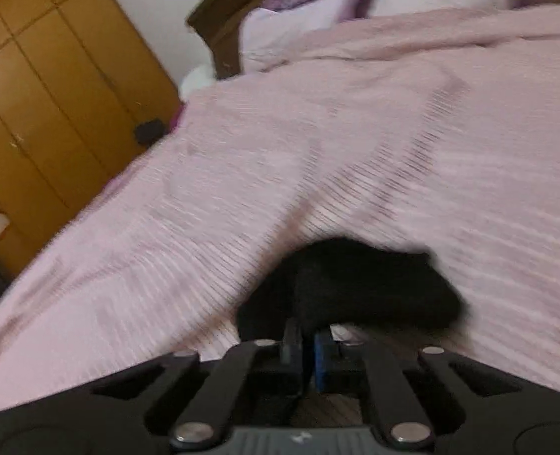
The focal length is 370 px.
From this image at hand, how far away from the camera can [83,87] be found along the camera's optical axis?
2.383 metres

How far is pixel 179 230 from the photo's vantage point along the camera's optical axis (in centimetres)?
49.1

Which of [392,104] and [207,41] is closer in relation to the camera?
[392,104]

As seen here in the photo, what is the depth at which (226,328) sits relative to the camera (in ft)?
0.916

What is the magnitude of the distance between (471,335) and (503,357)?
0.075 ft

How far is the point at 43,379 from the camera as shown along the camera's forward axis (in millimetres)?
390

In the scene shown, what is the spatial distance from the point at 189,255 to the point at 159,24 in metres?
2.452

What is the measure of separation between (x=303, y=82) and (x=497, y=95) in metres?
0.435

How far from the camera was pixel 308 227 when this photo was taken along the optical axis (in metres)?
0.330

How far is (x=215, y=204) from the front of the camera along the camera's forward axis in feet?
1.607

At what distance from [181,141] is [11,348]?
714mm

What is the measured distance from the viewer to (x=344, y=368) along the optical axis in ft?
0.286

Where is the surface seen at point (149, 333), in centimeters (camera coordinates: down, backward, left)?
(9.7, -31.9, 12.3)

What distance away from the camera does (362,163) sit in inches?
14.25

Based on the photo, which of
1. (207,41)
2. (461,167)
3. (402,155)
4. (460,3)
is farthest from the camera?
(207,41)

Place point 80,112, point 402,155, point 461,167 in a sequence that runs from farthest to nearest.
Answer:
point 80,112 > point 402,155 > point 461,167

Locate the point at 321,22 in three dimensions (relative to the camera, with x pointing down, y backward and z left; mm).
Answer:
(-536, -856, -100)

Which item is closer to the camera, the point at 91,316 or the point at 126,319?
the point at 126,319

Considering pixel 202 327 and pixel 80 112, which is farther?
pixel 80 112

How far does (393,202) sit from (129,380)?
0.856ft

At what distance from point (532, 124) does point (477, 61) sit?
0.198m

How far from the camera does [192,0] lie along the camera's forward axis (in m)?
1.781

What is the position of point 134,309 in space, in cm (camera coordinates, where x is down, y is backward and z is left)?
(8.9, -38.3, 16.3)
